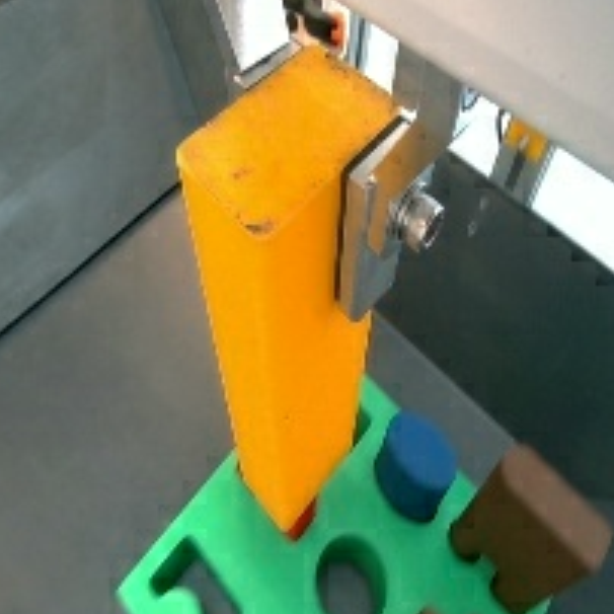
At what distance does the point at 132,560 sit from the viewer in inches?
15.04

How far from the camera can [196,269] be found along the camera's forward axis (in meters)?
0.525

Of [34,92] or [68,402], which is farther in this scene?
[34,92]

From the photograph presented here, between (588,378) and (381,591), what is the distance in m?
0.212

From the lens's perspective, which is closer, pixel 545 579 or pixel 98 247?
pixel 545 579

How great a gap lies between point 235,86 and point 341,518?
0.281m

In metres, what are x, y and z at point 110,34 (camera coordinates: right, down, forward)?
(-0.222, -0.231, 0.537)

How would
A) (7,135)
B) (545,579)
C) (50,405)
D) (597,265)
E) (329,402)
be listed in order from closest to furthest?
(329,402)
(545,579)
(597,265)
(50,405)
(7,135)

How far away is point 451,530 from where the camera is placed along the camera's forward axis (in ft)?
1.155

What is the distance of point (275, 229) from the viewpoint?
111mm

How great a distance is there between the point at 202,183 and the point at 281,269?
0.083ft

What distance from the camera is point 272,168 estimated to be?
0.392ft

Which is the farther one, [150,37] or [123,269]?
[150,37]

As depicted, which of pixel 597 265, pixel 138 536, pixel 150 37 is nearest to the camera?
pixel 597 265

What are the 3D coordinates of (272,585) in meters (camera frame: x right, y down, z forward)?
(-0.025, 0.150, 0.332)

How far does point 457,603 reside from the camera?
0.334 metres

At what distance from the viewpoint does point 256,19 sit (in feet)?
0.435

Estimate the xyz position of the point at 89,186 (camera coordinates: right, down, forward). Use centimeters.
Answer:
(-24.0, -9.9, 52.0)

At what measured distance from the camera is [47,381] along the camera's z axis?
453 millimetres

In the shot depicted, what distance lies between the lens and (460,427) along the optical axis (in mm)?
454

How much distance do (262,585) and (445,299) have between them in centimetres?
25.4

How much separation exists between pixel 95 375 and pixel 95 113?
0.223 m

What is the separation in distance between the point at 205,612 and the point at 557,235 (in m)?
0.351
